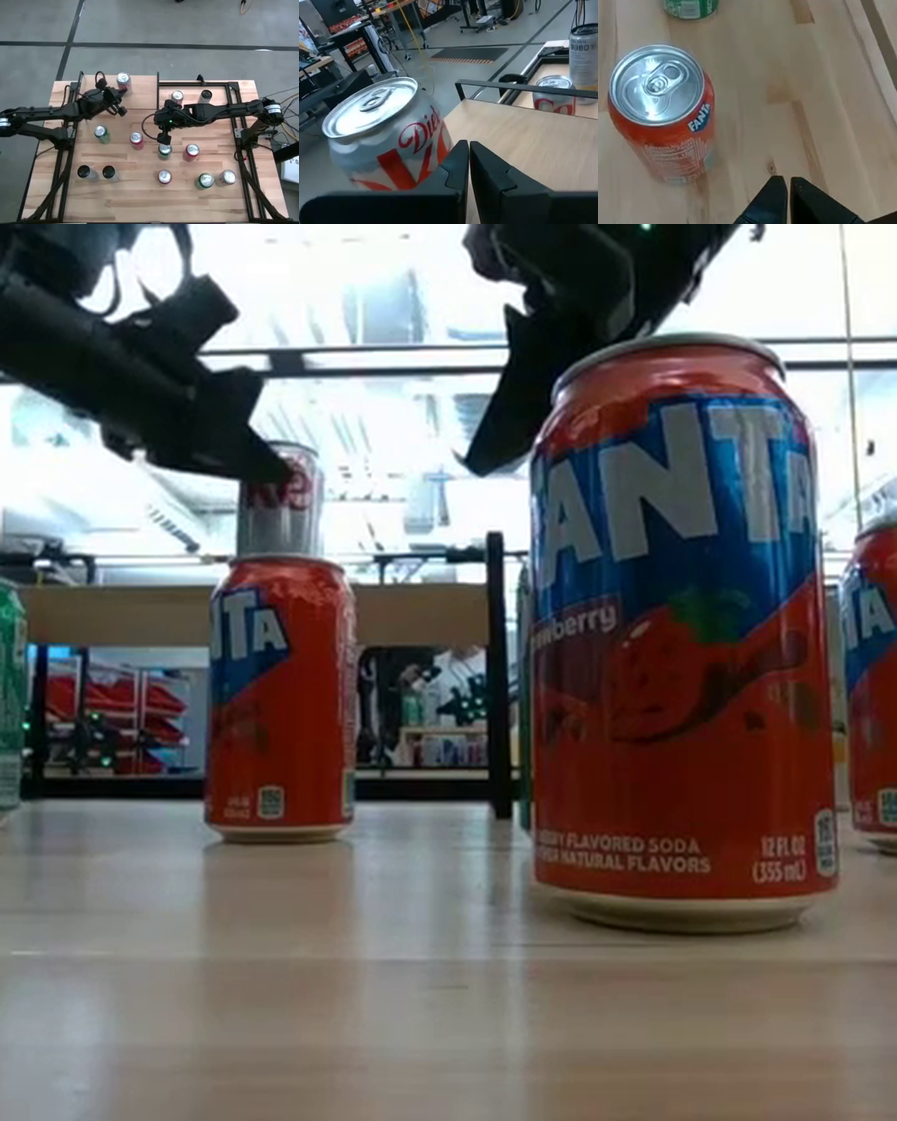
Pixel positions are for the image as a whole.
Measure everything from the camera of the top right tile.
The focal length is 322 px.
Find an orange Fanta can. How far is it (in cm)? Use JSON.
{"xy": [663, 112], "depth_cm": 18.3}
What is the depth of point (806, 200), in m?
0.085
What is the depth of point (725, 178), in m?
0.295
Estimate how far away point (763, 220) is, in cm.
7.3
